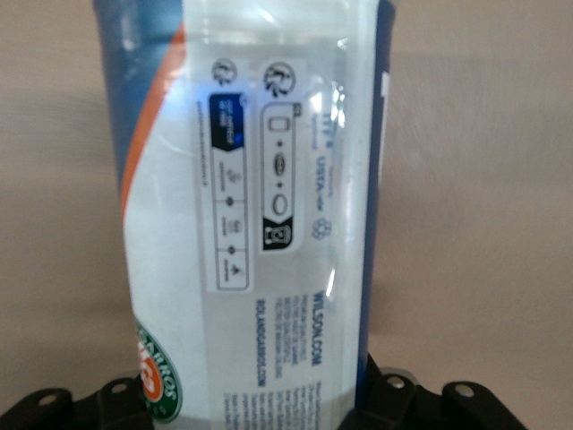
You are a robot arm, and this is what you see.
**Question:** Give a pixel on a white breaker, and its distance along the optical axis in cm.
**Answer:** no white breaker visible

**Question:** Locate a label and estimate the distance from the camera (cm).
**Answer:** (260,205), 7.6 cm

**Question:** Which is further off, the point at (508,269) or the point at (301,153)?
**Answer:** the point at (508,269)

